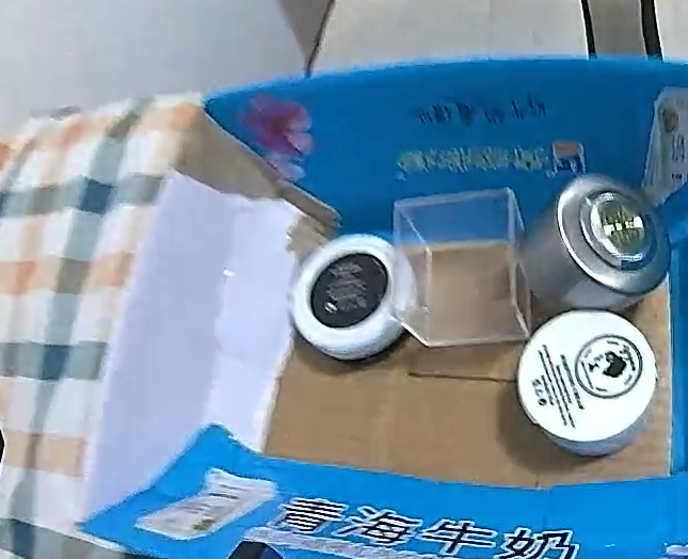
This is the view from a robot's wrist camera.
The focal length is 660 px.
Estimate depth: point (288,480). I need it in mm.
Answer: 352 mm
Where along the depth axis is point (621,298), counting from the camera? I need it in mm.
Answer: 294 mm
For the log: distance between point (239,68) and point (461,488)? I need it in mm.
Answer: 955 mm
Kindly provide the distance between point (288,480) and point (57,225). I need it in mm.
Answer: 347 mm
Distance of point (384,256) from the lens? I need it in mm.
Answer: 381 mm
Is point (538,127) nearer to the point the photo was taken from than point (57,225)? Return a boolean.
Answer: true
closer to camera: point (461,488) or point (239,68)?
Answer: point (461,488)
